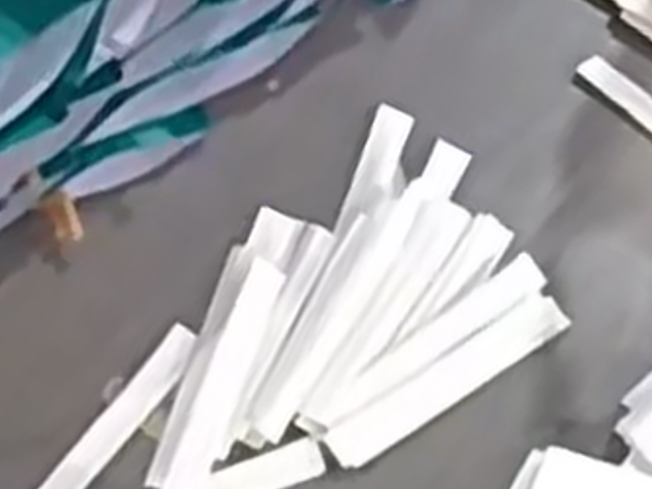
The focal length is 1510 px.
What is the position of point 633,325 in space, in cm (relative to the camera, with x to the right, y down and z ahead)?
(10.7, 2.8, 52.2)

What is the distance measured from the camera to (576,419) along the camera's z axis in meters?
0.505

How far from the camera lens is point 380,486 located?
1.624 ft

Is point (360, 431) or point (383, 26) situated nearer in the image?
point (360, 431)

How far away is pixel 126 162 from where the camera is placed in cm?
53.9

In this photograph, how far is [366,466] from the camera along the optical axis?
1.631 feet

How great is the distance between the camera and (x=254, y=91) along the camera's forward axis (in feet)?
1.839

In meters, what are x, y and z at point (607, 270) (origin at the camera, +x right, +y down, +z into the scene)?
(0.100, 0.009, 0.532)

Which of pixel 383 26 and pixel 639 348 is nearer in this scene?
pixel 639 348

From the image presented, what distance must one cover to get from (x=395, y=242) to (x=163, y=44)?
104 mm

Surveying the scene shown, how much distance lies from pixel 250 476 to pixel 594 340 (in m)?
0.127

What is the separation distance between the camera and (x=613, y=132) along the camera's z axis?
55.7 cm

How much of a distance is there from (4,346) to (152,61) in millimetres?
110

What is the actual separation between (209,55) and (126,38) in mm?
37

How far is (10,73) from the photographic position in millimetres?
477

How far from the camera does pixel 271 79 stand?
564mm

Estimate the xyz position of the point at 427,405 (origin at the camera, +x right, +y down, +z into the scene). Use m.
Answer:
(0.034, 0.054, 0.505)

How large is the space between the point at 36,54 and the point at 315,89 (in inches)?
4.69

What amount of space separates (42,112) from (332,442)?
0.469 feet

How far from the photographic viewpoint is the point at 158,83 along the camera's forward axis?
0.531m
